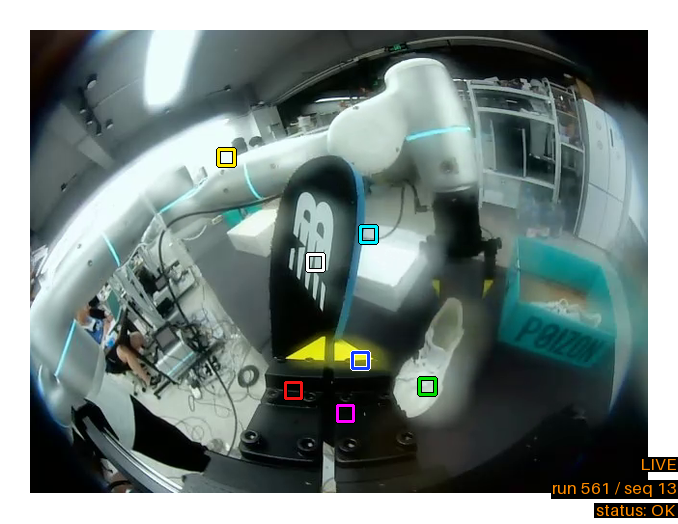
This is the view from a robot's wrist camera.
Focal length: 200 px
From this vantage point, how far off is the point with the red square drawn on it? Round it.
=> roughly 3 inches
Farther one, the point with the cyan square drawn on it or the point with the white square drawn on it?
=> the point with the cyan square drawn on it
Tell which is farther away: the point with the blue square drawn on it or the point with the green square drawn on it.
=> the point with the green square drawn on it
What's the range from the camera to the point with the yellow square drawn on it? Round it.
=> roughly 141 inches
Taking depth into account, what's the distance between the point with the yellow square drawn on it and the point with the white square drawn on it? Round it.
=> roughly 187 inches
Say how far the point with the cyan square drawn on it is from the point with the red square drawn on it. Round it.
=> roughly 29 inches
